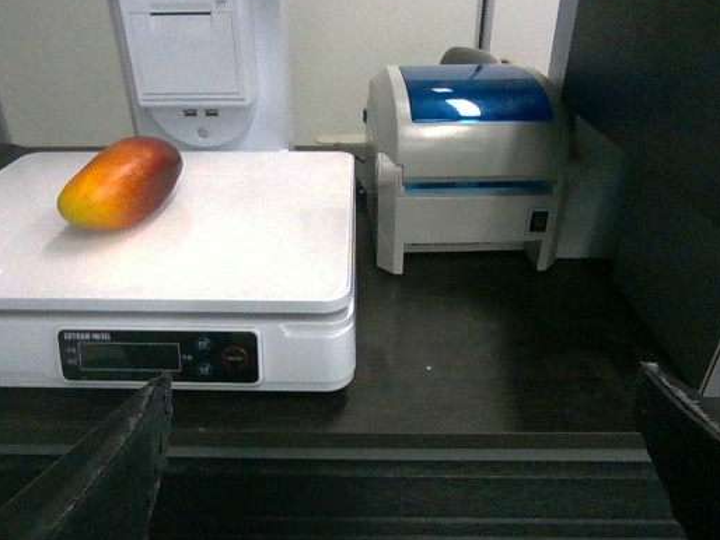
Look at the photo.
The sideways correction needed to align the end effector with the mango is 17.3 cm to the left.
